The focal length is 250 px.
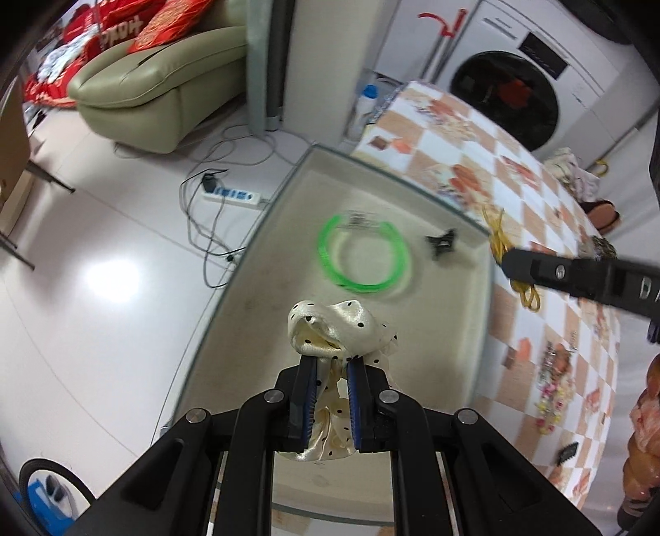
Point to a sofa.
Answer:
[165,83]

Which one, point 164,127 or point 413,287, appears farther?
point 164,127

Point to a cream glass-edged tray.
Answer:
(450, 313)

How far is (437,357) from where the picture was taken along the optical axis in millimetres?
215

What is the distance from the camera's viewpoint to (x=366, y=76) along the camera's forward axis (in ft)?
2.443

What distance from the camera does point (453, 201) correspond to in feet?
0.936

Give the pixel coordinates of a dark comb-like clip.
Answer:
(567, 454)

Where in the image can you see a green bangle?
[363, 258]

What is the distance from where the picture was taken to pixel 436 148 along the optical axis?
0.314m

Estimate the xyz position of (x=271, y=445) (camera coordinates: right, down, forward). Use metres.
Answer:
(-0.018, 0.049, 0.064)

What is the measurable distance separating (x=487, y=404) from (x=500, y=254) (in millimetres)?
182

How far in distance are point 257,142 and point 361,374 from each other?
1.133 meters

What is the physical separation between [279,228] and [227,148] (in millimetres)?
967

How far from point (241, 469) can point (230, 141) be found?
119.4cm

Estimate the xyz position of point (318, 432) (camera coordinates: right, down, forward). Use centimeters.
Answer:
(-0.7, 7.1, 10.5)

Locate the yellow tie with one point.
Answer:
(501, 239)

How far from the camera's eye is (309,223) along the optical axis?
0.230 meters

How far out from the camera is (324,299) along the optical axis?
21.0 centimetres

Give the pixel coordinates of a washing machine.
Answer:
(520, 83)

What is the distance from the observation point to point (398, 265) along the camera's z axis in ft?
0.751

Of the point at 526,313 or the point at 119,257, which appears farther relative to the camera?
the point at 119,257

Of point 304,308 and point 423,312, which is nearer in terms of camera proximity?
point 304,308

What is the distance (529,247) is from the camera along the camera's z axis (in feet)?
0.974
